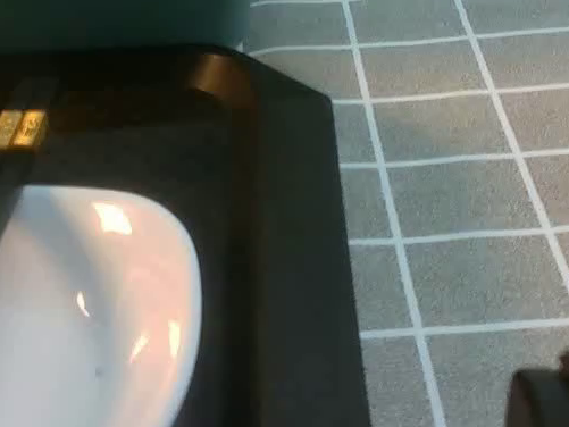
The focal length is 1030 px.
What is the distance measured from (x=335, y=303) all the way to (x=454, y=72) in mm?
157

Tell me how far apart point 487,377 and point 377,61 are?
0.549 ft

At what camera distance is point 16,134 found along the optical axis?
32.3 centimetres

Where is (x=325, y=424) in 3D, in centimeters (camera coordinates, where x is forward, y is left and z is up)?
(26.0, -1.0, -5.3)

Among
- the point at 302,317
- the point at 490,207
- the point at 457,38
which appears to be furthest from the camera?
the point at 457,38

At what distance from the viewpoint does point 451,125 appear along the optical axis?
387mm

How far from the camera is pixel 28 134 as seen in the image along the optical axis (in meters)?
0.323

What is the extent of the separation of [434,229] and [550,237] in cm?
3.7

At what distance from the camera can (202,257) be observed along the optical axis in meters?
0.333

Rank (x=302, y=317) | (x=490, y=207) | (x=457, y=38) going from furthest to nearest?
(x=457, y=38), (x=490, y=207), (x=302, y=317)

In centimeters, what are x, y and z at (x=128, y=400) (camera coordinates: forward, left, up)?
(27.4, 4.1, -4.9)

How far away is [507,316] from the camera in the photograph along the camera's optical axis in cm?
31.3

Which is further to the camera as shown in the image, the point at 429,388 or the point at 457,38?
the point at 457,38

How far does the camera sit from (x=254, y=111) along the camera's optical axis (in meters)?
0.363

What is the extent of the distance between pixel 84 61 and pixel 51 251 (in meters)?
0.123

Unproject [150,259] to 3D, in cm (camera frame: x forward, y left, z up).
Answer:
(29.1, 3.8, -1.3)

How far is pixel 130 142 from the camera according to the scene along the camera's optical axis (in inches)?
14.97

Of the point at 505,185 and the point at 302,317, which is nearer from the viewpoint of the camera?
the point at 302,317

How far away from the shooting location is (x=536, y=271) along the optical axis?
1.073ft

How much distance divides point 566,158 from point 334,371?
0.469ft

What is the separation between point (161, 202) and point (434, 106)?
0.115 meters

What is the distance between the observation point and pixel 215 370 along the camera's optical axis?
0.976 feet
